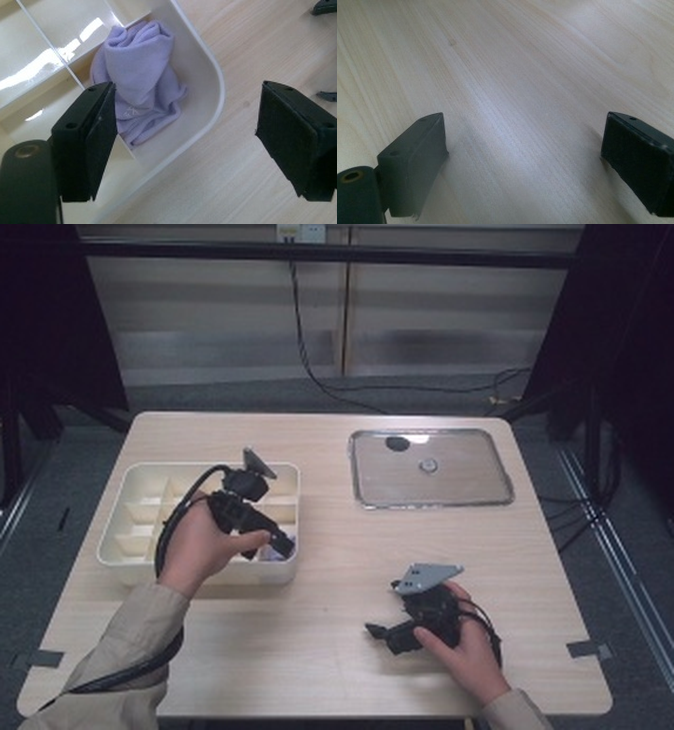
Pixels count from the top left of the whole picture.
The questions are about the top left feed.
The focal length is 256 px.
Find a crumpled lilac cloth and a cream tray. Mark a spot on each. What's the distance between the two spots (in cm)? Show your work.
Crumpled lilac cloth: pixel (141, 80), depth ≈ 14.2 cm
Cream tray: pixel (208, 68), depth ≈ 13.1 cm
Difference across the image ≈ 3.6 cm
Depth difference = 14.2 - 13.1 = 1.1 cm
Total distance = sqrt(difference across the image^2 + depth difference^2) = sqrt(3.6^2 + 1.1^2) = 3.8 cm
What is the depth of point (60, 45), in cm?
17.8
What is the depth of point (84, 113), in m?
0.076
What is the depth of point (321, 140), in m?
0.067
